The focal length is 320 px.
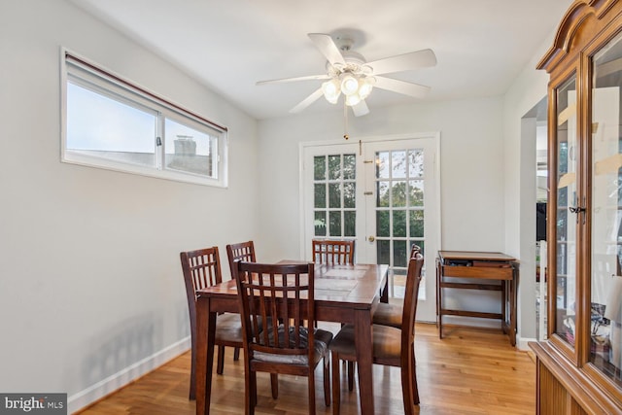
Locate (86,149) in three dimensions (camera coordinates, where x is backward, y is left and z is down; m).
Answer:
(-2.14, 1.49, -0.39)

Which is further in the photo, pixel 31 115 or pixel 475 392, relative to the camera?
pixel 475 392

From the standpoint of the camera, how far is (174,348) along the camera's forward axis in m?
2.81

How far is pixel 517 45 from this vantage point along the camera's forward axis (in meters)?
2.45

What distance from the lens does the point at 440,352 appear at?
2.87m

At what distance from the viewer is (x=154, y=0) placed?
6.32ft

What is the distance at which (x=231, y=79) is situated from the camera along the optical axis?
309cm

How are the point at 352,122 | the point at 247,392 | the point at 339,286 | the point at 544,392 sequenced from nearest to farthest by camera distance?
1. the point at 544,392
2. the point at 247,392
3. the point at 339,286
4. the point at 352,122

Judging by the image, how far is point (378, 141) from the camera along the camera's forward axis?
3908 millimetres

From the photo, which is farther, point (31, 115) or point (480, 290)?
point (480, 290)

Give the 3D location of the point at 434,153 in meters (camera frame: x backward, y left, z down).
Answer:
(-3.71, -1.43, -0.63)

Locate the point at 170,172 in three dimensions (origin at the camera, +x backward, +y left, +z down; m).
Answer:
(-2.86, 1.24, -0.31)

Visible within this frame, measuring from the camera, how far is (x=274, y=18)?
2113 mm

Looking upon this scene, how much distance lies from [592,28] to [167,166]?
9.38 feet

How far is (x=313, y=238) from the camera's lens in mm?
4191

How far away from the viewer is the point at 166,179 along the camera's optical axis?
9.04 feet

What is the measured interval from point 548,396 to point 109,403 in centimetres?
249

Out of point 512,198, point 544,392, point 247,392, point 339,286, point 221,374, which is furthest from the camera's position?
point 512,198

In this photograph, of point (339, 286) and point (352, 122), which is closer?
point (339, 286)

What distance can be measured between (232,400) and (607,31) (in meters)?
2.62

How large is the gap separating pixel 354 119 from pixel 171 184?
7.51 ft

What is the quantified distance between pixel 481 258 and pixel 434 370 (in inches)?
46.5

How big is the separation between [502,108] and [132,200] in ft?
12.2
